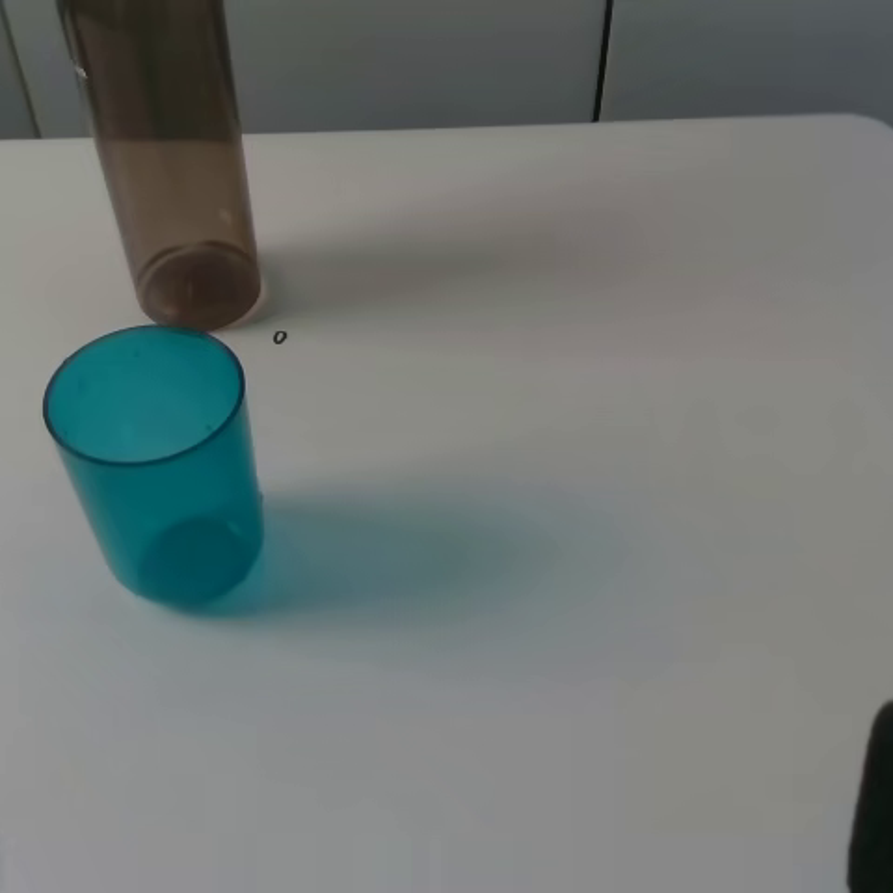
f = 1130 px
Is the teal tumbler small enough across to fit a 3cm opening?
no
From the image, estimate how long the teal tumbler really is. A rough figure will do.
11cm
